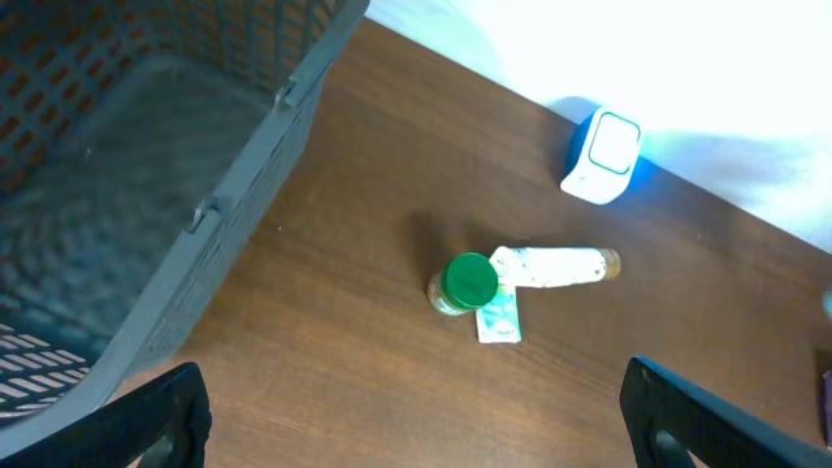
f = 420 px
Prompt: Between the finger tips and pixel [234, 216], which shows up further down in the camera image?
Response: the finger tips

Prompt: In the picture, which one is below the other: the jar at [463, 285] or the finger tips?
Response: the finger tips

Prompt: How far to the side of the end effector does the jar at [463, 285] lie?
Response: right by 0.053 meters

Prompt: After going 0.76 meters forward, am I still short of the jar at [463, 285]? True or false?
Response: false

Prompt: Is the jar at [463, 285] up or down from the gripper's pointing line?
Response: down

